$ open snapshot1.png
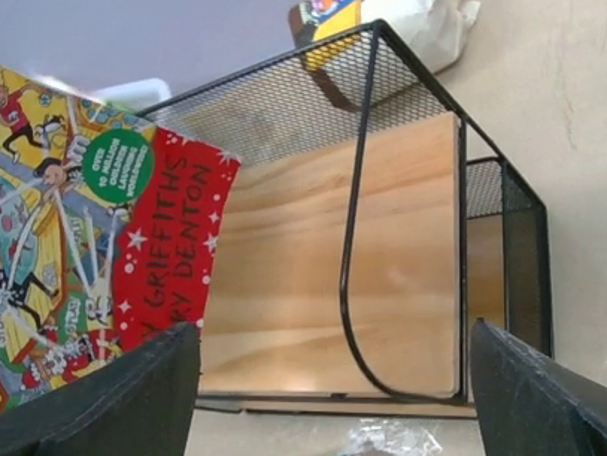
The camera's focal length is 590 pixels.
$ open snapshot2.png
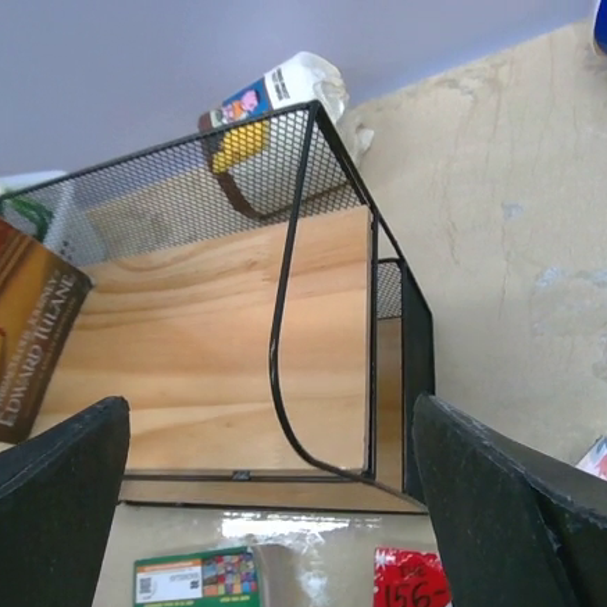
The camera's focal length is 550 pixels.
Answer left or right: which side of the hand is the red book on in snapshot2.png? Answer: right
